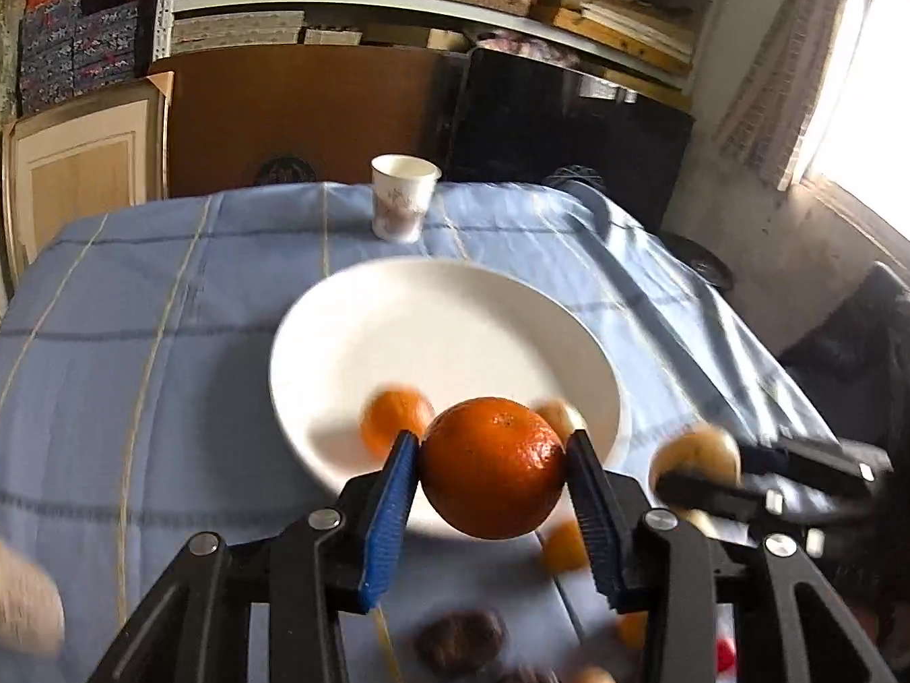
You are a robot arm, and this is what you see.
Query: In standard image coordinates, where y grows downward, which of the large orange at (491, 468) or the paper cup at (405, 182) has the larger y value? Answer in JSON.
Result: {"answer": "the large orange"}
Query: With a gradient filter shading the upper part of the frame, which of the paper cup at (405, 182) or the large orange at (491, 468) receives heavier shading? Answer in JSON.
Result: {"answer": "the paper cup"}
